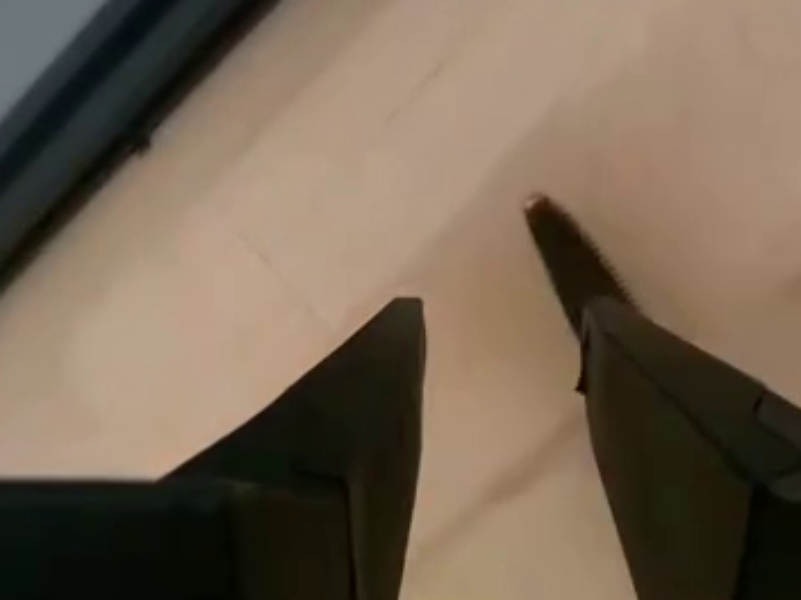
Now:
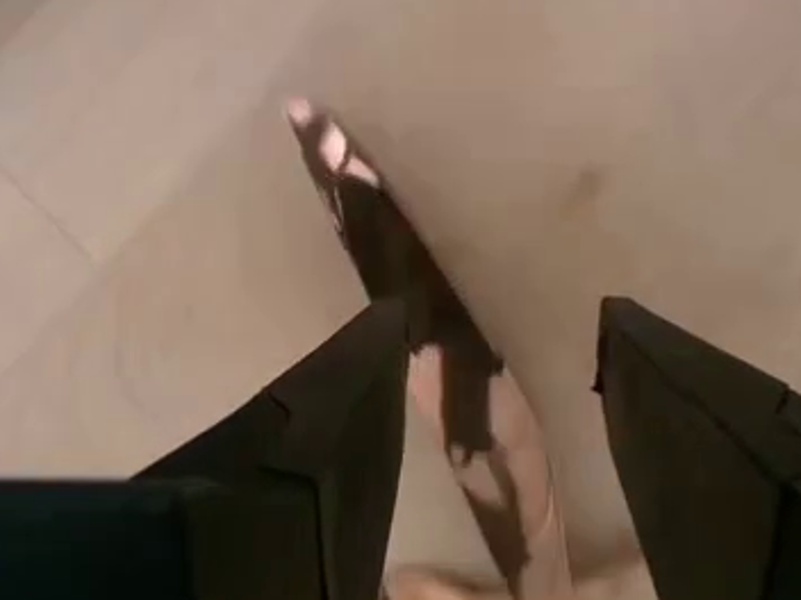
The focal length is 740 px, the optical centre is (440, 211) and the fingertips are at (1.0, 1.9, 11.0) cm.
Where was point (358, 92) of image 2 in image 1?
[585, 186]
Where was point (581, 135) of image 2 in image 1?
out of view
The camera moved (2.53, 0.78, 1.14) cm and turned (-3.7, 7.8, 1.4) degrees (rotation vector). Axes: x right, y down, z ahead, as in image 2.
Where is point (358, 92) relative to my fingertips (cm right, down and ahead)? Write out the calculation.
Match in image 1: (585, 186)
Lens distortion: small
With the camera's turn undone = (585, 186) rotated by (3.7, -7.8, -1.4) degrees = (482, 136)
Parallax in x = 482 - 358 = 124 px
Pixels from centre = 482 - 440 = 42 px
Depth = (focal length * move right - pixels from centre * move ahead) / parallax = (740 * 2.53 - 42 * 1.14) / 124 = (1872.2 - 47.88) / 124 = 1824.32 / 124 = 14.7 cm
Right of the camera = (x - centre x) * depth / focal length = (358 - 440) * 14.7 / 740 = -1.6 cm
Down from the camera = (y - centre y) * depth / focal length = (92 - 211) * 14.7 / 740 = -2.4 cm
Offset = (right, down, depth) - fingertips = (-1.6, -2.4, 14.7) - (1.0, 1.9, 11.0) = (-2.6, -4.3, 3.7) cm
Would closing now pinch that exact spot? no
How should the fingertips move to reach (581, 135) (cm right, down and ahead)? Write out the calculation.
Match in image 1: out of view, so can't triangulate
Depth by eye ~ 14.7 cm
Right of the camera = (x - centre x) * depth / focal length = (581 - 440) * 14.7 / 740 = 2.8 cm
Down from the camera = (y - centre y) * depth / focal length = (135 - 211) * 14.7 / 740 = -1.5 cm
Offset = (right, down, depth) - fingertips = (2.8, -1.5, 14.7) - (1.0, 1.9, 11.0) = (1.8, -3.4, 3.7) cm
Would closing now pinch that exact spot? no
